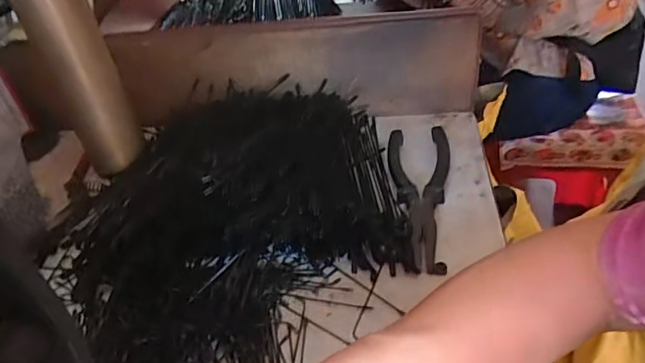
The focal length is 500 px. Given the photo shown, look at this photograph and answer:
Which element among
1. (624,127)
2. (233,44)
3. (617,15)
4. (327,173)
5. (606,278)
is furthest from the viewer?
(624,127)

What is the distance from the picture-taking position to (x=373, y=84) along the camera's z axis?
556 mm

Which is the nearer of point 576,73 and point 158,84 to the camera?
point 158,84

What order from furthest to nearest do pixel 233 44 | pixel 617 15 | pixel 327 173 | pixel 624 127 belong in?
pixel 624 127, pixel 617 15, pixel 233 44, pixel 327 173

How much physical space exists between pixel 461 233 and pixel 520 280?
13.6 centimetres

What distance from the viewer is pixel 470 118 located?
1.833ft

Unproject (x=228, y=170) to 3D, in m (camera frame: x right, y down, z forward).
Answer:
(-0.080, -0.010, 0.427)

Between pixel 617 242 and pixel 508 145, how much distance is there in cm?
70.1

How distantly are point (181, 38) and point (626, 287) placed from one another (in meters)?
0.46

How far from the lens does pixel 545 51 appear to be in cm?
81.7

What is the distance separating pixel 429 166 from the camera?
0.50m

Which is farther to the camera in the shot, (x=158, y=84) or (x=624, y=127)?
(x=624, y=127)

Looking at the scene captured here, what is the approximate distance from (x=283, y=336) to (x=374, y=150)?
8.77 inches

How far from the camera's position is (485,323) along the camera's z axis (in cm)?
26.7

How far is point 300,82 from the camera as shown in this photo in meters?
0.56

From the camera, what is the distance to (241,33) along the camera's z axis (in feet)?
1.73

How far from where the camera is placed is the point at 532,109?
879mm

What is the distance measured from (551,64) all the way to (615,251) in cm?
62.9

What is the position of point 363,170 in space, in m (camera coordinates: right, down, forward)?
(0.040, -0.011, 0.483)

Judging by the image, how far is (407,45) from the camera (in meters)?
0.53

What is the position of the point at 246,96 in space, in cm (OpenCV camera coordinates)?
(-8.7, -9.8, 58.1)

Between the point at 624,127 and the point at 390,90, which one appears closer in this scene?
the point at 390,90

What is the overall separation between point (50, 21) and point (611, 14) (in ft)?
2.55
